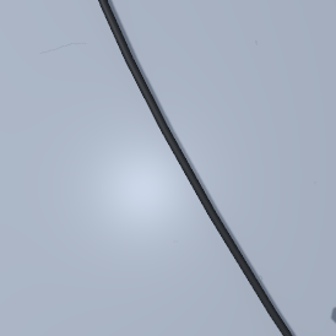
### Compute the depth of pixel [322, 130] in camera coordinates. [mm] Use a full sentence.
The photo places pixel [322, 130] at a depth of 231 millimeters.

### Compute the depth of pixel [59, 288] in camera coordinates. [mm] Use a full sentence.
The photo places pixel [59, 288] at a depth of 212 millimeters.

### Compute the depth of pixel [274, 20] in camera coordinates. [mm] Use a full sentence.
The photo places pixel [274, 20] at a depth of 230 millimeters.

